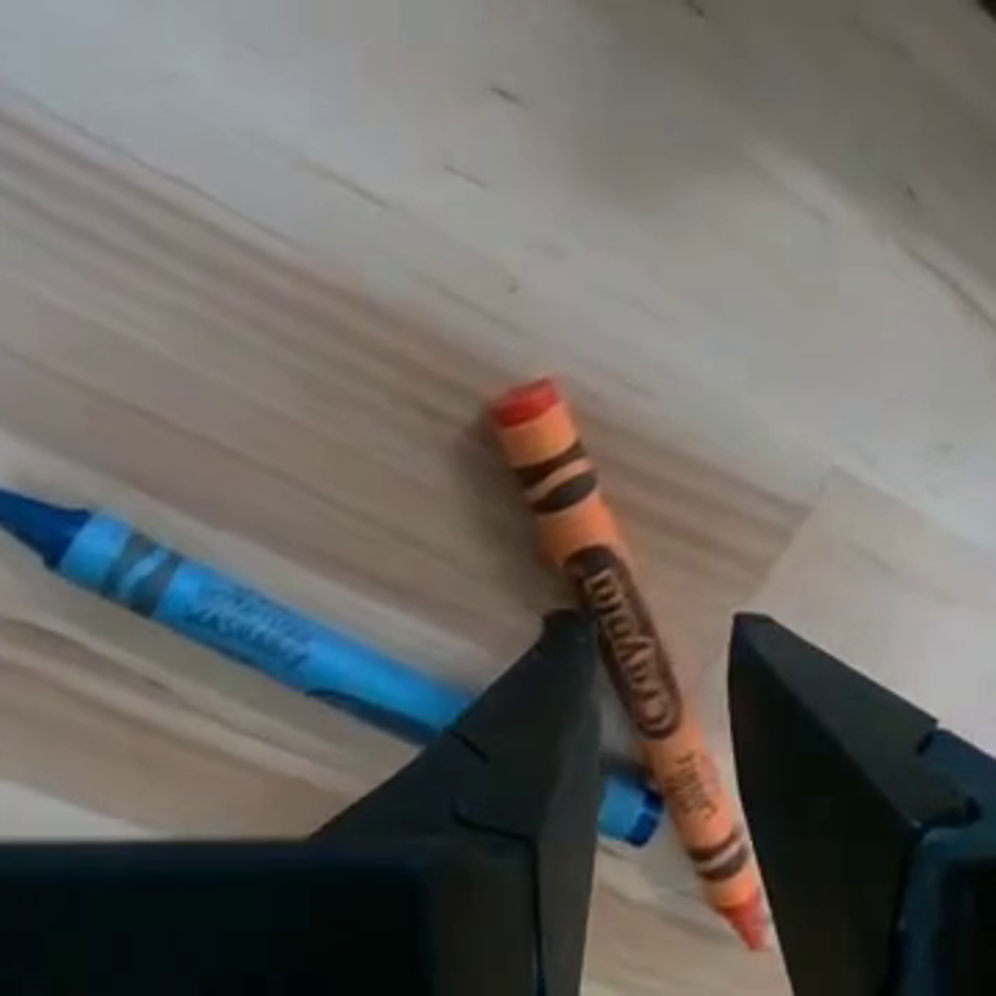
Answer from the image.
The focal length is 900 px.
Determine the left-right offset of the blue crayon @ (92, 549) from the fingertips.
The off-center distance of the blue crayon @ (92, 549) from the gripper centerline is 6.7 centimeters to the left.
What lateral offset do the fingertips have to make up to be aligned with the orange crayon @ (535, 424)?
To line the gripper up with the orange crayon @ (535, 424), it needs to move 1.7 centimeters to the left.
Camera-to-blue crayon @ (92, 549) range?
The estimated depth of the blue crayon @ (92, 549) from the camera is 10.1 centimeters.
